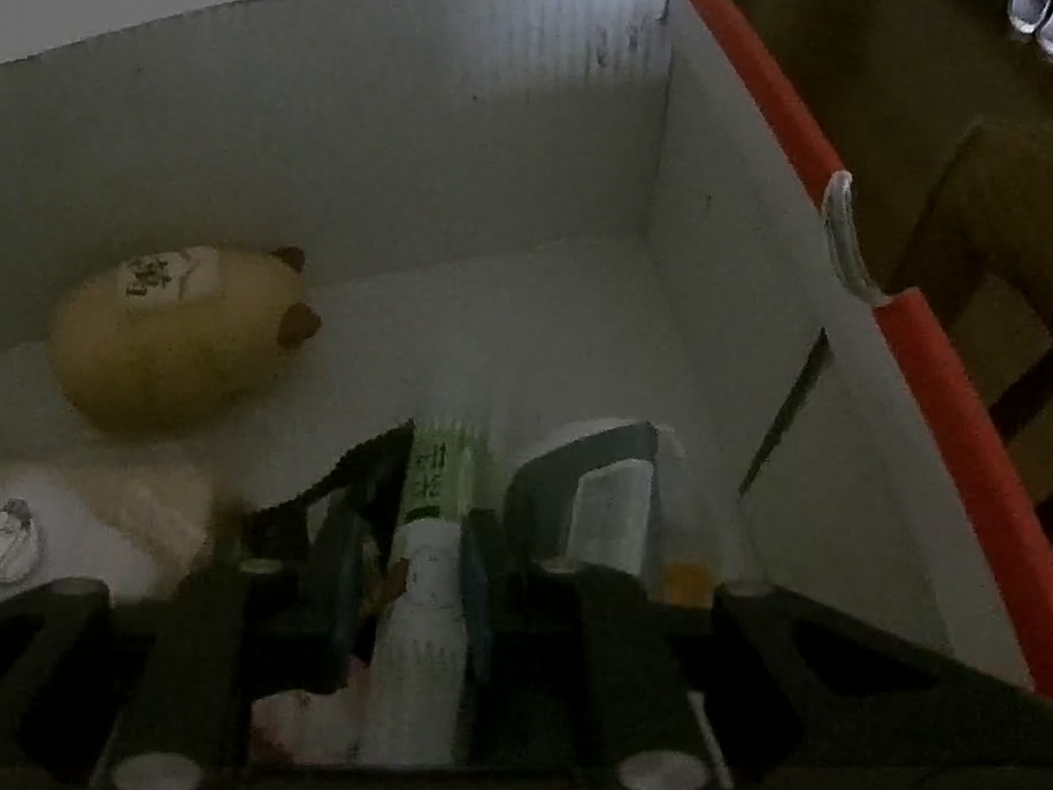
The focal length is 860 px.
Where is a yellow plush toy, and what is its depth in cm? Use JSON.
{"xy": [160, 339], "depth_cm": 22.0}
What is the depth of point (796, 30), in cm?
153.6
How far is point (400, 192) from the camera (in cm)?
25.2
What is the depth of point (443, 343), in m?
0.262
